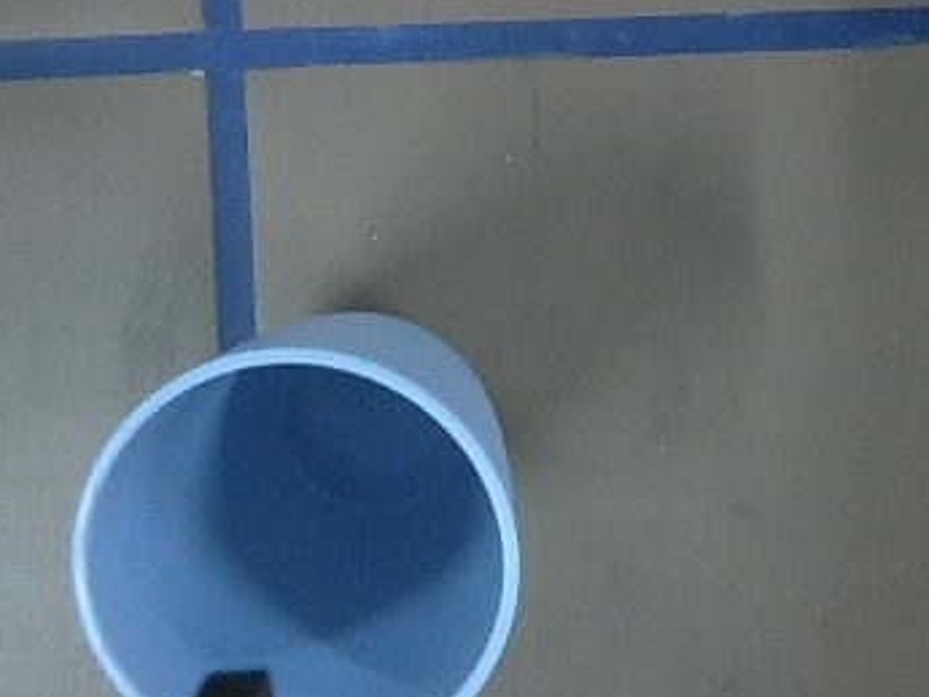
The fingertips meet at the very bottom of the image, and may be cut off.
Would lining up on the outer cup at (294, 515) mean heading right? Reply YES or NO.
NO
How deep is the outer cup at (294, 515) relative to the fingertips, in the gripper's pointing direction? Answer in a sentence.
In the pointing direction, the distance still to close between the jaws and the outer cup at (294, 515) is 14.4 centimeters.
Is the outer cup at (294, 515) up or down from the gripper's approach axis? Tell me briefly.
Shift down.
